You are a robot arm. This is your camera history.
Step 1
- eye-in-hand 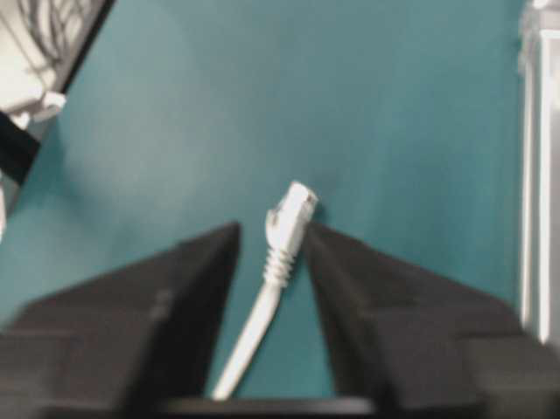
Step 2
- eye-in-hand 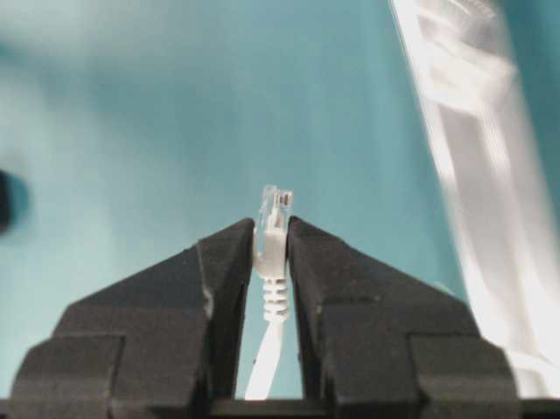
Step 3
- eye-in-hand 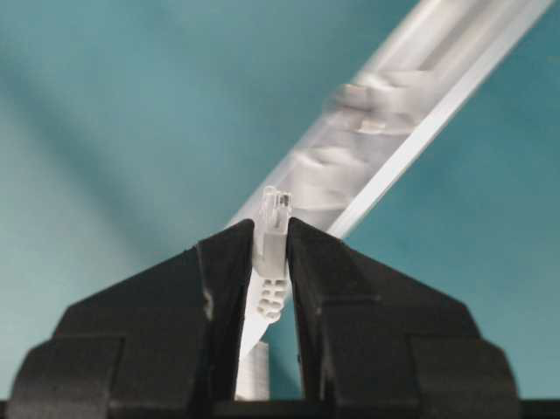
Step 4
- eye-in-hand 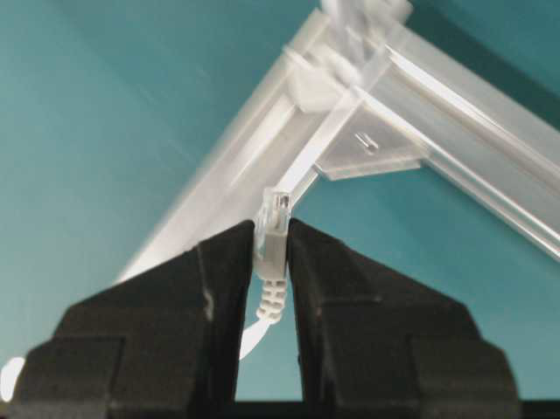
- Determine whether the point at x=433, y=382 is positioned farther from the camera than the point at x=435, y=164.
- No
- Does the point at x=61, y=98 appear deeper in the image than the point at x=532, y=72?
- Yes
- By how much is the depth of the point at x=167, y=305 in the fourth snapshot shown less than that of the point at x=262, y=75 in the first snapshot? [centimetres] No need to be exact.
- 17cm
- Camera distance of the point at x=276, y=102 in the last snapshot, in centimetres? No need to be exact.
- 22cm
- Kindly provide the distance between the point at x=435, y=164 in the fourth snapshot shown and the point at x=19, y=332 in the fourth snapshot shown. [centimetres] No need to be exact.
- 19cm
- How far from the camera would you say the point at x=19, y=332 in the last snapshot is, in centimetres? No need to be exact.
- 25cm
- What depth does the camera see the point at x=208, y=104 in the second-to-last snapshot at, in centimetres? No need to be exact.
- 23cm
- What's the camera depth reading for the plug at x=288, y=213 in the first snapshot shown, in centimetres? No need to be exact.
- 21cm
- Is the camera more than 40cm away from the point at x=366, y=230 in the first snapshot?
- No
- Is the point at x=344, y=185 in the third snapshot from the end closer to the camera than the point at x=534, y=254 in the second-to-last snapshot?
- No
